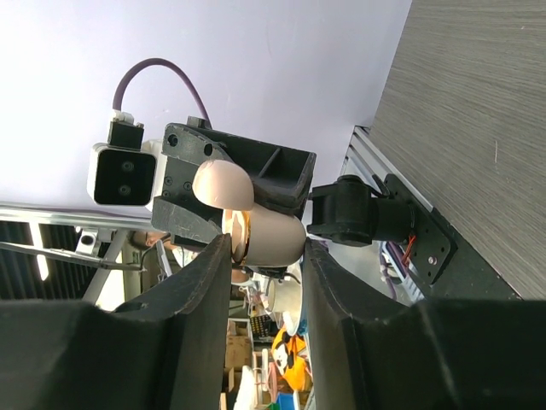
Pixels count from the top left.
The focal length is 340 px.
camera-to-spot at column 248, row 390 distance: 293 centimetres
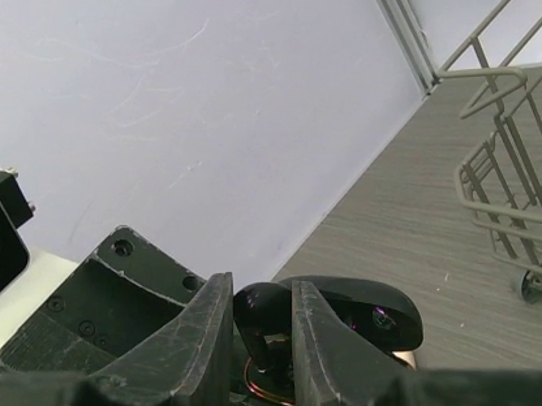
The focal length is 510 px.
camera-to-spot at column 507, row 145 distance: 40 centimetres
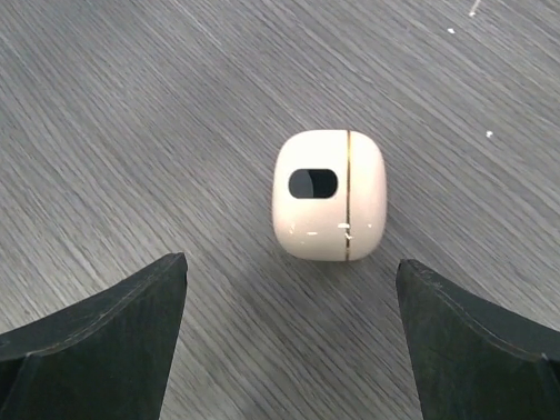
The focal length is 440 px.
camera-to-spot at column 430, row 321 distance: 11 centimetres
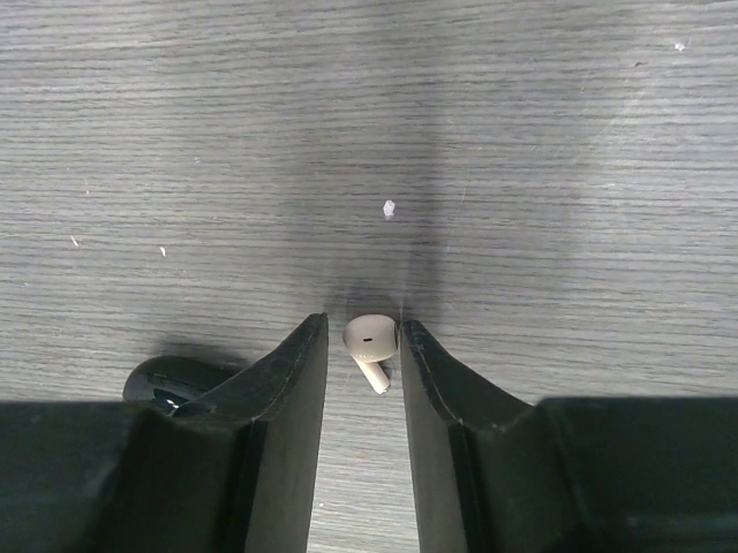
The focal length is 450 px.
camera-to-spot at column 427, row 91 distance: 12 centimetres
